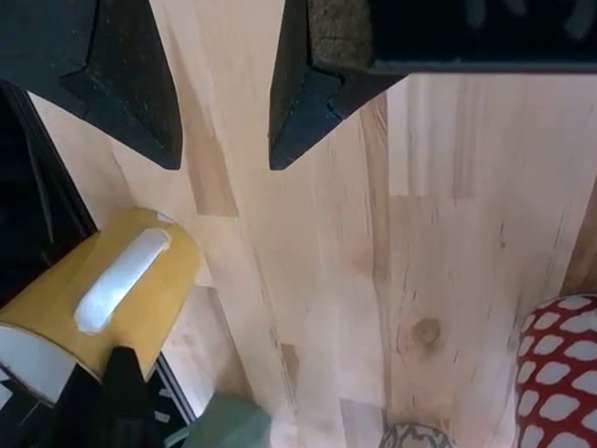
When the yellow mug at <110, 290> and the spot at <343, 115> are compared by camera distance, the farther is the yellow mug at <110, 290>.
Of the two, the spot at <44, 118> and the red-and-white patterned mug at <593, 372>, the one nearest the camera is the red-and-white patterned mug at <593, 372>.
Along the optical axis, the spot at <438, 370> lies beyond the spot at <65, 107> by 23.0 cm.
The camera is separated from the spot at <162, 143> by 8.5 cm.
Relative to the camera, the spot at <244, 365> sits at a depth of 36.9 cm.
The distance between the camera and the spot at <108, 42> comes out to 6.3 cm.
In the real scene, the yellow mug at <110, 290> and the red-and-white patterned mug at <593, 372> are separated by 22.4 cm, point to point.
